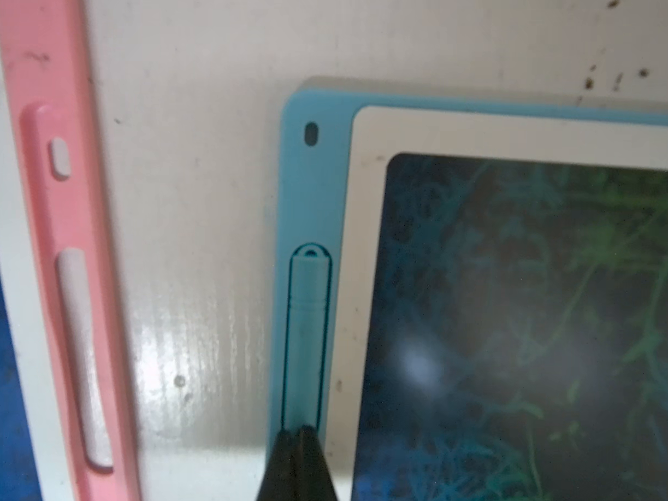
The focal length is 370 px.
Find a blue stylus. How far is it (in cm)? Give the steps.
Position in the image: (307, 318)
Edge pixels: (300, 426), (312, 243)
Span in pixels = √((312 - 300)² + (426 - 243)²) = 183 px
Real span ≈ 4.6 cm
Depth = focal length · real span / span in pixels = 370 · 4.6 / 183 = 9.3 cm
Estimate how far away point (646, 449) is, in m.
0.100
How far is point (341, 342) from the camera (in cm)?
9.4
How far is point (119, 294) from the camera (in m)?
0.092
